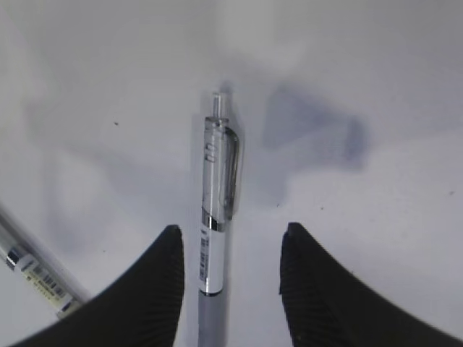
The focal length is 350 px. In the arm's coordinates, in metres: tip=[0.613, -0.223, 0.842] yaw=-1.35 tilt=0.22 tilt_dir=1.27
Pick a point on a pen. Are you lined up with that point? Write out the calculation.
Pen: pixel (221, 139)
Where the gripper would land: (246, 181)
Error right in the picture ≈ -0.012 m
Error up in the picture ≈ 0.021 m
Picture right, in the arm's axes = (cos(yaw), sin(yaw)) = (cos(-1.35), sin(-1.35)) = (0.219, -0.976)
Picture up, in the arm's axes = (-sin(yaw), cos(yaw)) = (0.976, 0.219)
Move = error right × picture right + error up × picture up = -0.012 × (0.219, -0.976) + 0.021 × (0.976, 0.219) = (0.018, 0.016) m
Target = tip + move = (0.613, -0.223) + (0.018, 0.016) = (0.631, -0.207) m
Length of the move = √(0.018² + 0.016²) = 0.024 m
Lined up (within 0.02 m)? 0.024 ≥ 0.02, so no
